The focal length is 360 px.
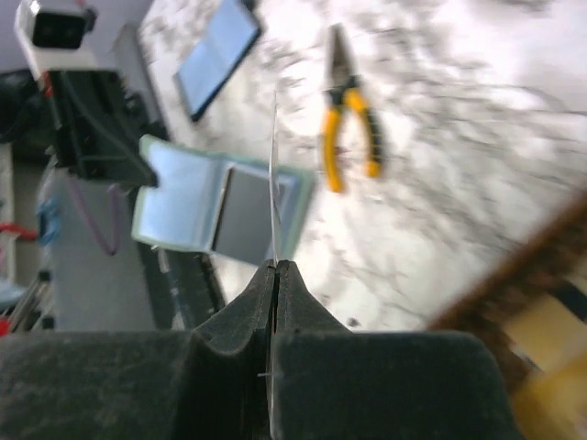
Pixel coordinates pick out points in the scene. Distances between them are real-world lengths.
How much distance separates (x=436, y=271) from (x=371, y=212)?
72mm

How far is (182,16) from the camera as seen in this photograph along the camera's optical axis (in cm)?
55.5

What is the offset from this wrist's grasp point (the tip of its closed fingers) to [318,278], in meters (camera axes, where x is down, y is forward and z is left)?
(0.031, 0.180, -0.026)

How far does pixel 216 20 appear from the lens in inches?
18.62

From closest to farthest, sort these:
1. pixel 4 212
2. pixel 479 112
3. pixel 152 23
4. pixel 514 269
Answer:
pixel 514 269
pixel 479 112
pixel 152 23
pixel 4 212

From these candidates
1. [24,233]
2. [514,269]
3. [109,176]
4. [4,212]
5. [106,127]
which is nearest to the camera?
[514,269]

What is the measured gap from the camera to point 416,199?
0.907 feet

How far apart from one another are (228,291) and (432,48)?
0.31 meters

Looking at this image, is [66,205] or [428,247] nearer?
[428,247]

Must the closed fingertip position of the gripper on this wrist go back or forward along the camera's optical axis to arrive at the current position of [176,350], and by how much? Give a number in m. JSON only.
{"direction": "back", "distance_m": 0.114}

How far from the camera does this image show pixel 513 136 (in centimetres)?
23.7

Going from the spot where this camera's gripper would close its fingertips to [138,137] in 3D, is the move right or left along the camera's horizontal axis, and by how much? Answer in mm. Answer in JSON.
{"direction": "left", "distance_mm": 140}

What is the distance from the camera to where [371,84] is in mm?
315

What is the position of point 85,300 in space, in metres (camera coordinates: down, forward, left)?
(0.147, 0.677, 0.401)

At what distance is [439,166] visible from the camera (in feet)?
0.88

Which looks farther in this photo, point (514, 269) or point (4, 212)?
point (4, 212)

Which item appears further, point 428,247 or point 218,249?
point 218,249

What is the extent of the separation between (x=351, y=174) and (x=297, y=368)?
0.29 metres

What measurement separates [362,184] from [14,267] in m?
2.32

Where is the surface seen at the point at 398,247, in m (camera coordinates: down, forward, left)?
(0.020, 0.282, -0.080)

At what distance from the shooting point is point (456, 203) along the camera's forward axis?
0.26 m

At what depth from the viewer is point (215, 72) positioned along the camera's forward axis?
46.2 cm

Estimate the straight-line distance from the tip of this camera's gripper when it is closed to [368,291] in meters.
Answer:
0.16

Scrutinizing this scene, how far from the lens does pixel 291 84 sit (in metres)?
0.38

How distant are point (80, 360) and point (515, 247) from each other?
0.25m

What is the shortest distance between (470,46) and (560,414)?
246 mm

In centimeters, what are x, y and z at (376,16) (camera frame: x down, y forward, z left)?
(-18.4, 31.8, -7.2)
